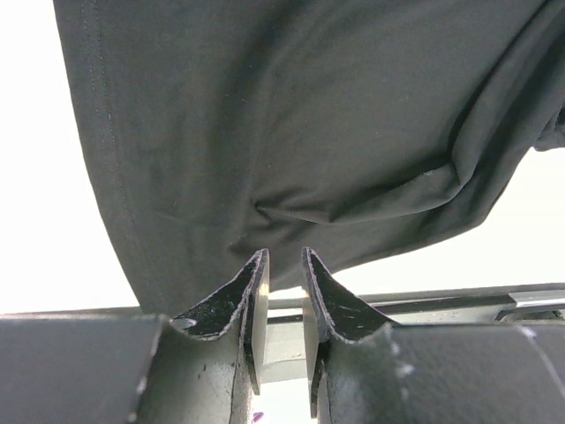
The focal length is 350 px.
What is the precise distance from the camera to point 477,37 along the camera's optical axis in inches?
10.22

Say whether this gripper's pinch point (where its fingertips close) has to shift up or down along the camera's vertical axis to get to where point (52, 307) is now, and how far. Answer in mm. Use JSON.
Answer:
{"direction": "down", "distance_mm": 65}

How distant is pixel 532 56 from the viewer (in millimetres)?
281

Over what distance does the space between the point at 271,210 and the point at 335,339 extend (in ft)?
0.77

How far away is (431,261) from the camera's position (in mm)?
401

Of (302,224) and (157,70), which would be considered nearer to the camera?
(157,70)

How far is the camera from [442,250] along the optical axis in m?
0.40

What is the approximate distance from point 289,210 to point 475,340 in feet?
0.90

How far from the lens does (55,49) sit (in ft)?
0.65

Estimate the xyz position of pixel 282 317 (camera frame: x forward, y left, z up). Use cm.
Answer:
(39.2, 0.5, -11.8)

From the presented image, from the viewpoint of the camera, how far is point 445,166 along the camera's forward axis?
12.47 inches

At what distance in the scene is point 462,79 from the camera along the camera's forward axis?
27.7 cm

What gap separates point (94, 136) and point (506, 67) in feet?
1.05

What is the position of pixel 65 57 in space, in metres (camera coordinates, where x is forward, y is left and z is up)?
(0.202, 0.131, 0.092)

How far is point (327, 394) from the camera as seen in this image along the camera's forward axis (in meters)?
0.08

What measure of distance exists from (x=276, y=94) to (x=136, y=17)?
97mm

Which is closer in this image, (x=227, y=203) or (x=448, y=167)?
(x=227, y=203)

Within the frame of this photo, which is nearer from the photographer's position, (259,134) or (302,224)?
(259,134)

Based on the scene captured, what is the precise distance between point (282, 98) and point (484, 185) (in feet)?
0.73

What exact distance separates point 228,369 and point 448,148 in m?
0.30

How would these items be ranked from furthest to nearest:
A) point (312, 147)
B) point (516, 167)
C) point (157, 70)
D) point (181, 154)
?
point (516, 167), point (312, 147), point (181, 154), point (157, 70)

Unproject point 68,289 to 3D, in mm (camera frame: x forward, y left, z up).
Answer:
(294, 188, -65)

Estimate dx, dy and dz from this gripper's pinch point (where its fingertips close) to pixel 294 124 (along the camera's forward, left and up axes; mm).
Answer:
(112, -7, 86)

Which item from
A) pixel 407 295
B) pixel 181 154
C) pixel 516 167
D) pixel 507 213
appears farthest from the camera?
pixel 407 295

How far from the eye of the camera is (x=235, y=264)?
326 mm

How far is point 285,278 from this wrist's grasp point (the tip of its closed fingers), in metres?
0.21

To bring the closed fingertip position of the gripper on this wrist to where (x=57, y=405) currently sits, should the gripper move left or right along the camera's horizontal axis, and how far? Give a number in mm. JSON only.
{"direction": "left", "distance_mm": 18}
